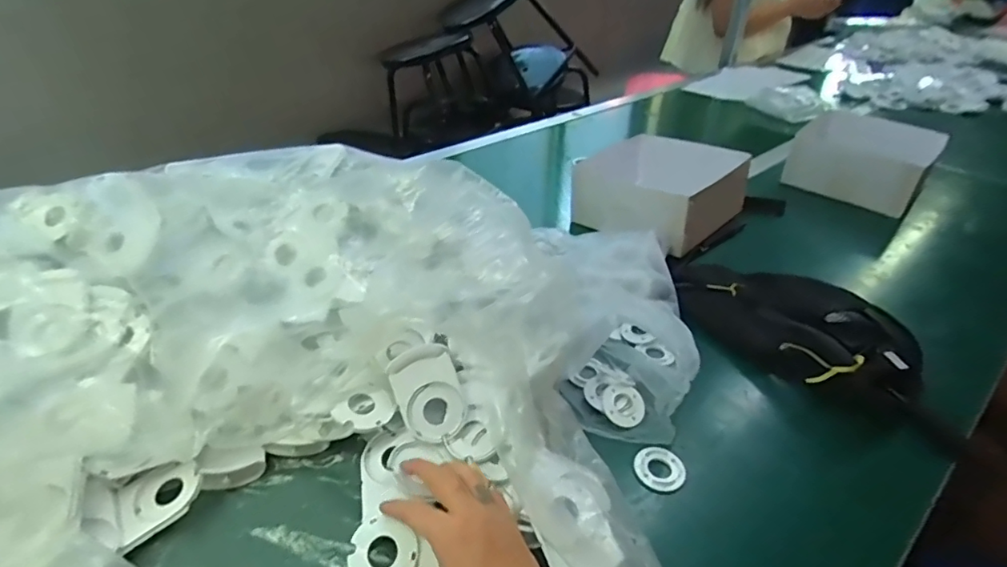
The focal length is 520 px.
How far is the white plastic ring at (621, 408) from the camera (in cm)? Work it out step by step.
Opposite edges: (602, 406), (645, 406)
Actual size ≈ 4.3 cm
Size in the image = 645 - 602 = 43 px
Distance from the camera = focal length · actual size / size in the image = 520 · 4.3 / 43 = 52.0 cm
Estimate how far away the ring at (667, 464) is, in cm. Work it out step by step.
Opposite edges: (633, 470), (686, 470)
Actual size ≈ 4.8 cm
Size in the image = 686 - 633 = 53 px
Distance from the camera = focal length · actual size / size in the image = 520 · 4.8 / 53 = 47.1 cm
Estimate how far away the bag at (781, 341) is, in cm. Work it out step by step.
Opposite edges: (682, 310), (922, 351)
Actual size ≈ 29.1 cm
Size in the image = √((922 - 682)² + (351 - 310)²) = 243 px
Distance from the camera = focal length · actual size / size in the image = 520 · 29.1 / 243 = 62.3 cm
